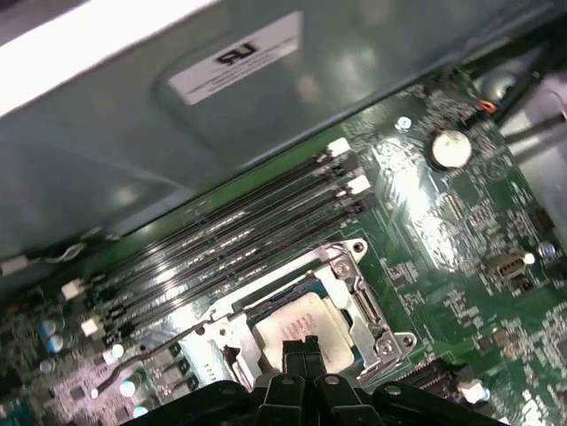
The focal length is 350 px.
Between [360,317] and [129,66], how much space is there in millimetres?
157

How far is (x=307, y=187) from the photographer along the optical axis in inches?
7.21

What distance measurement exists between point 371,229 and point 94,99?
149mm

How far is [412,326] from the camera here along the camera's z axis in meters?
0.185

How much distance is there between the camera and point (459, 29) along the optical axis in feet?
0.463

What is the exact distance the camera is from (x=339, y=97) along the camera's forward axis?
15.0 cm

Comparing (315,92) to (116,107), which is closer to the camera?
(116,107)

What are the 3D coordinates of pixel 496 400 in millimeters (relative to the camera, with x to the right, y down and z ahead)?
(113, 99, 184)

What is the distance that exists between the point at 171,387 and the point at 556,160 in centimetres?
24.9

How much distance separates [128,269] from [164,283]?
0.021m

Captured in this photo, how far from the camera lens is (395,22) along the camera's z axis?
0.101m

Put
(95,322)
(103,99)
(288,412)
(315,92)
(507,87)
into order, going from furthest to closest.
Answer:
1. (507,87)
2. (95,322)
3. (315,92)
4. (288,412)
5. (103,99)

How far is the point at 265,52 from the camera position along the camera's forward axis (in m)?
0.080

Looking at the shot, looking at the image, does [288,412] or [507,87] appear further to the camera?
[507,87]

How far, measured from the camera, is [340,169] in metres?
0.173

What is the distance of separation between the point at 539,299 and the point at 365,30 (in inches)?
6.82

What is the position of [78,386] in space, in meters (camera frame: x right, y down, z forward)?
(-0.109, 0.092, 0.184)

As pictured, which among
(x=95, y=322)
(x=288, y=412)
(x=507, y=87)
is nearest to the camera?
(x=288, y=412)

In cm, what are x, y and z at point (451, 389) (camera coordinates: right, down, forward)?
(8.5, 8.9, 17.6)

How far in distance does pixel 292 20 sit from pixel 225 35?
0.051 feet

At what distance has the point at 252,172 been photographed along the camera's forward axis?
18.5cm

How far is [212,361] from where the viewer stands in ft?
0.604

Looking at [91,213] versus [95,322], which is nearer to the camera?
[91,213]
